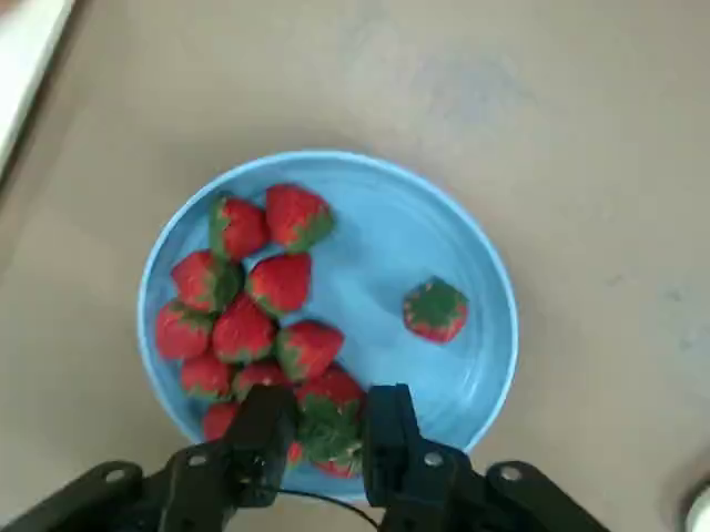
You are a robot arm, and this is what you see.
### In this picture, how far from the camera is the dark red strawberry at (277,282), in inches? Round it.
8in

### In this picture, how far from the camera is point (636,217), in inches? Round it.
9in

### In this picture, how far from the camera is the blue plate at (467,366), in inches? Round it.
9in

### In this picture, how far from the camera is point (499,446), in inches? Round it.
10in

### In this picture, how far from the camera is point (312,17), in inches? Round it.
8in

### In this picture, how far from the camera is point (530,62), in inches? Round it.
8in

